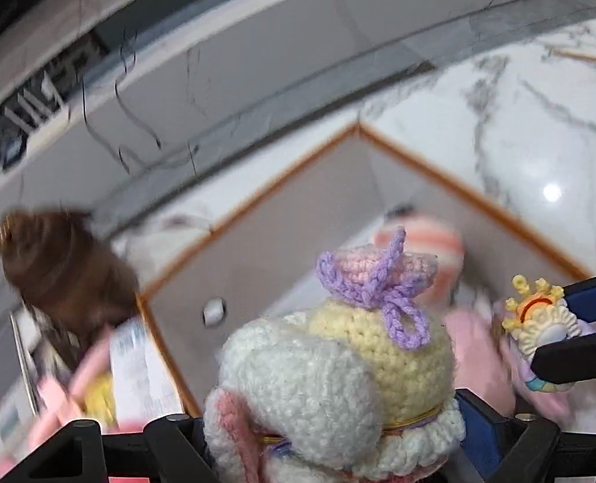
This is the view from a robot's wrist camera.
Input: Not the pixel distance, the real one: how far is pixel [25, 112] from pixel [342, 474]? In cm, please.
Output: 161.0 cm
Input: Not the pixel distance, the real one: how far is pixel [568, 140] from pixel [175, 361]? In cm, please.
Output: 42.5 cm
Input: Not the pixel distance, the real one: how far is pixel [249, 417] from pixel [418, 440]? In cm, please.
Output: 4.5 cm
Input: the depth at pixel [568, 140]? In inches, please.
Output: 15.2 in
